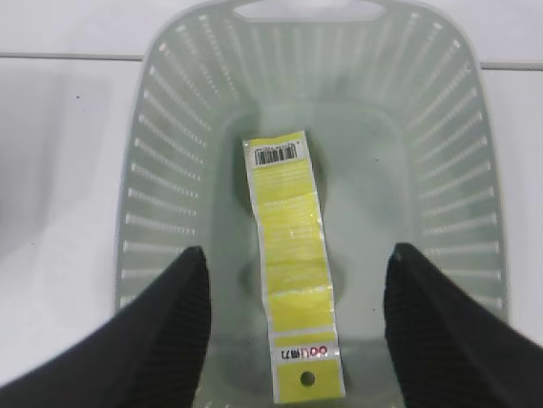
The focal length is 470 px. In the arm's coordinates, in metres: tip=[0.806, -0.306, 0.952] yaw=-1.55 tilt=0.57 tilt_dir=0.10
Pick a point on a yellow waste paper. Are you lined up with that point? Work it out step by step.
Yellow waste paper: at (295, 276)
Where the gripper would land: (301, 241)
Gap right in the picture ≈ -0.004 m
Gap up in the picture ≈ -0.019 m
Picture right, in the arm's axes = (cos(yaw), sin(yaw)) = (cos(-1.55), sin(-1.55)) = (0.021, -1.000)
Picture up, in the arm's axes = (-sin(yaw), cos(yaw)) = (1.000, 0.021)
Move = gap right × picture right + gap up × picture up = -0.004 × (0.021, -1.000) + (-0.019) × (1.000, 0.021) = (-0.019, 0.004) m
Target = tip + move = (0.806, -0.306) + (-0.019, 0.004) = (0.787, -0.302) m
Length of the move = √((-0.019)² + 0.004²) = 0.019 m
Lined up (within 0.02 m)? 0.019 < 0.02, so yes
